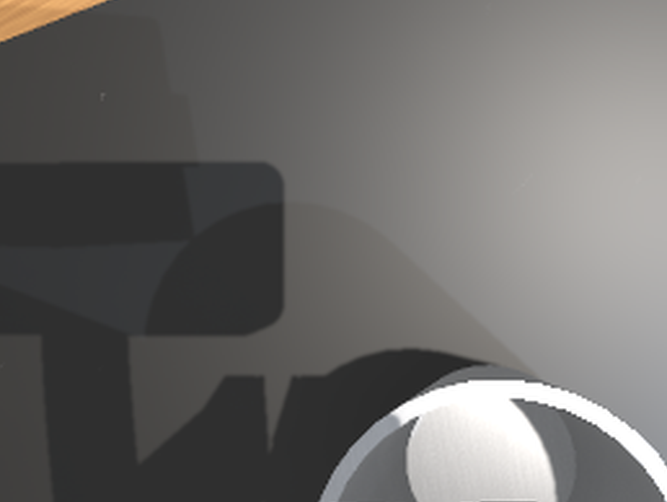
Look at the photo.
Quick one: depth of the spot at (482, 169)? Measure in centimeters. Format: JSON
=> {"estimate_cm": 28.6}
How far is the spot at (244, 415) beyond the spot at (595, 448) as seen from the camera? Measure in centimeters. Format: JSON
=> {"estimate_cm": 4.7}
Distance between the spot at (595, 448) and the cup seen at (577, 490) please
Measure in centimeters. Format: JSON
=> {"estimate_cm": 3.2}
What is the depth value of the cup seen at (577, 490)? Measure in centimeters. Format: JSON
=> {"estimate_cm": 27.7}
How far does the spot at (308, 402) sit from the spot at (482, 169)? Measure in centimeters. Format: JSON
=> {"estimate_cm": 7.7}
